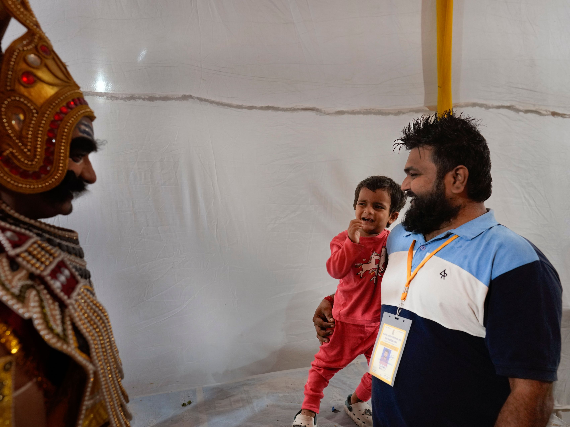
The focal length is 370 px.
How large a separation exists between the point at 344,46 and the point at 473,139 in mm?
1085

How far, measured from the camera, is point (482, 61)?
2.07 metres

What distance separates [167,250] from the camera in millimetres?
1907

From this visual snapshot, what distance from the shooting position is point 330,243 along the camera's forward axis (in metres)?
1.83

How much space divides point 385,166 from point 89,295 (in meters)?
1.81

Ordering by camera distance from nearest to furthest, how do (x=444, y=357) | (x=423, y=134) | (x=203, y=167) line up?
(x=444, y=357) → (x=423, y=134) → (x=203, y=167)

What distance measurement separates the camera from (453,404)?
1.00 meters

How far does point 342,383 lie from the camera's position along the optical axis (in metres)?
2.13

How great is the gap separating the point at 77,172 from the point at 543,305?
1.07 m

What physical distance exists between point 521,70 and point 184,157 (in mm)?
1930

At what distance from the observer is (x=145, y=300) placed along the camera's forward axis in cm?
189

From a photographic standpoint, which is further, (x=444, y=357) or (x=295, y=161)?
(x=295, y=161)

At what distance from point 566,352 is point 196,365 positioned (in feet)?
6.92

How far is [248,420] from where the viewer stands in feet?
5.78

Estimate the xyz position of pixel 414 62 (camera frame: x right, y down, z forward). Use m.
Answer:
(0.71, -0.83, 2.04)

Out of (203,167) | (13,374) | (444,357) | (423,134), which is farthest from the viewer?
(203,167)

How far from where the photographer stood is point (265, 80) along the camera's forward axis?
193cm

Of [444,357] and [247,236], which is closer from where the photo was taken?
[444,357]

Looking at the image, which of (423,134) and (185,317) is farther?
(185,317)

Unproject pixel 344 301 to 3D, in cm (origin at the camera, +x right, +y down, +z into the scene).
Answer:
(27, 40, 166)

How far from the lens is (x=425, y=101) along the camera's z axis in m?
2.14

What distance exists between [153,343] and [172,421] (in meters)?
0.39

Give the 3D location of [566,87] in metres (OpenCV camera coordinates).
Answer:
(1.62, -0.73, 2.16)
